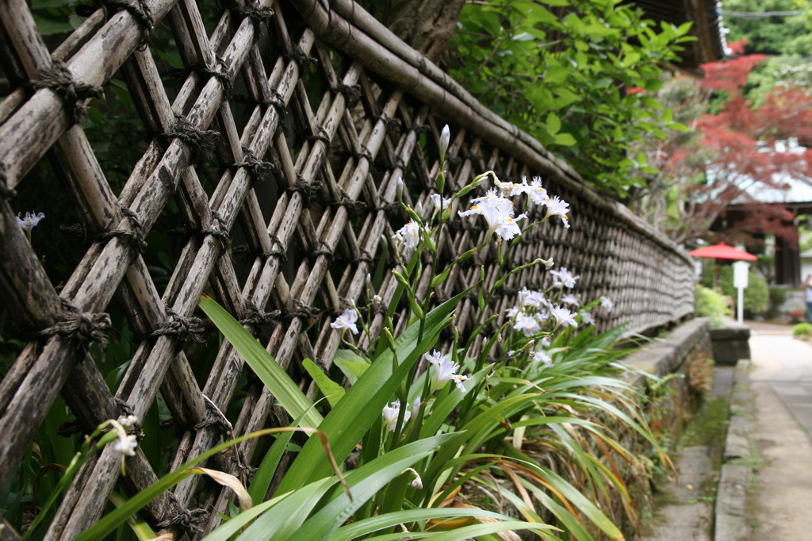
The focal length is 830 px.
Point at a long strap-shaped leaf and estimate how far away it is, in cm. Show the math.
Pixel: (366, 399)
Edges: (280, 493), (467, 290)
Apparent span = √((467 - 280)² + (493 - 290)²) = 276 px
Actual span ≈ 26.9 cm
Depth = focal length × actual span / apparent span = 830 × 26.9 / 276 = 80.9 cm
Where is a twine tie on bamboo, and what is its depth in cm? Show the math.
Pixel: (79, 327)
Edges: (36, 333), (110, 328)
Apparent span = √((110 - 36)² + (333 - 328)²) = 74 px
Actual span ≈ 6.8 cm
Depth = focal length × actual span / apparent span = 830 × 6.8 / 74 = 76.3 cm
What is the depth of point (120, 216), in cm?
77.4
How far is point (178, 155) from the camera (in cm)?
79.6
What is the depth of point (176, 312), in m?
0.80
